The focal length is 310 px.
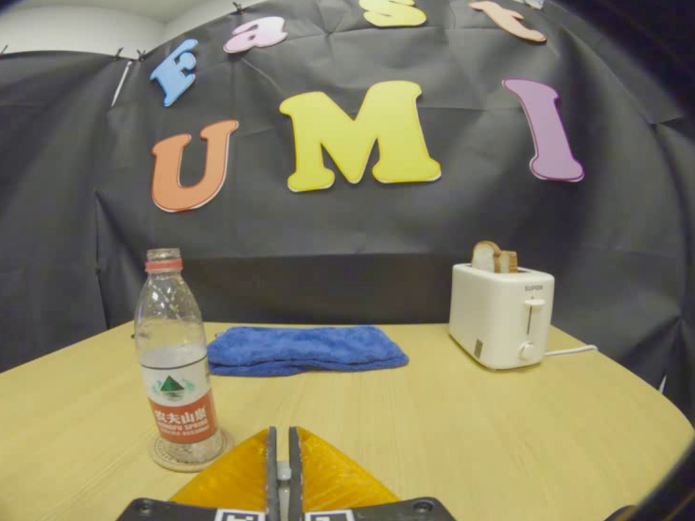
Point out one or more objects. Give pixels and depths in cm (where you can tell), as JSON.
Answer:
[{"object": "water bottle", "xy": [173, 364]}, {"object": "desk", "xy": [481, 449], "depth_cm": 23.3}]

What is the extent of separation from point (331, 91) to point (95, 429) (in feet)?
2.987

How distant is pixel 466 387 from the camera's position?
377 millimetres

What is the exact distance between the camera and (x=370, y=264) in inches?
26.30

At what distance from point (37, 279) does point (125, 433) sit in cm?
74.4

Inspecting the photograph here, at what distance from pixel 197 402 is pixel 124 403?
223mm

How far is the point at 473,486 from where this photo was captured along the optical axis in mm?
179

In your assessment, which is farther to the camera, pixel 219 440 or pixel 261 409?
pixel 261 409

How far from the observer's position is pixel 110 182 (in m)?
0.754

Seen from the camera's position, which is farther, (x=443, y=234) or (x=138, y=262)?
(x=138, y=262)

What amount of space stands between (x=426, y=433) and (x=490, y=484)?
0.361ft

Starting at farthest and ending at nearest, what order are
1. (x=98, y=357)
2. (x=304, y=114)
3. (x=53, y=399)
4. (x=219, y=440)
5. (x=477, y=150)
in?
(x=304, y=114) → (x=477, y=150) → (x=98, y=357) → (x=53, y=399) → (x=219, y=440)

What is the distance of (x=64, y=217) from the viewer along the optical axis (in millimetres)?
626

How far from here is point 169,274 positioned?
7.97 inches

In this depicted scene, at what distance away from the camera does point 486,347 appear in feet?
1.410

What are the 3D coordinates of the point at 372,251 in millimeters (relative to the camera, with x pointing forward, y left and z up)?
(666, -55, 24)

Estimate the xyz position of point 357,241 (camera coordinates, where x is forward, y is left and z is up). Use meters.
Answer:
(0.673, -0.024, 0.048)

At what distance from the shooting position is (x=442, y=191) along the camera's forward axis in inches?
24.79
